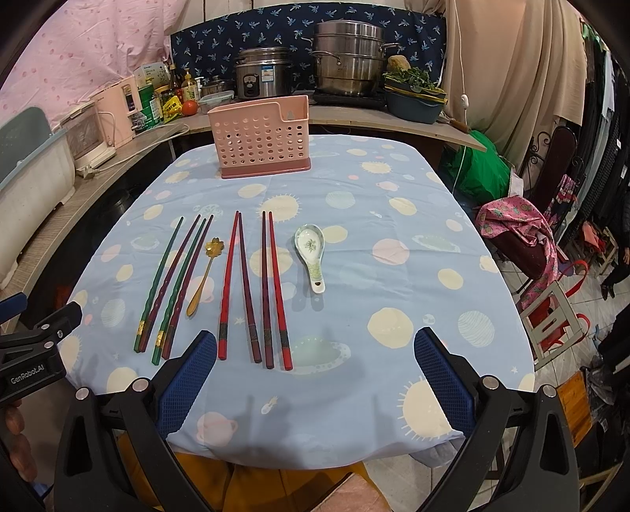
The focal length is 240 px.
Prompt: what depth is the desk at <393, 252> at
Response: 30.3 centimeters.

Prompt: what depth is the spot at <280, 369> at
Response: 20.8 centimeters.

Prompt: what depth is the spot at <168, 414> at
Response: 5.9 centimeters.

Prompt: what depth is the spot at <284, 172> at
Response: 45.3 centimeters.

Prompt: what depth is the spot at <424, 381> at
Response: 19.1 centimeters.

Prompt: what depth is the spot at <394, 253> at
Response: 30.2 centimeters.

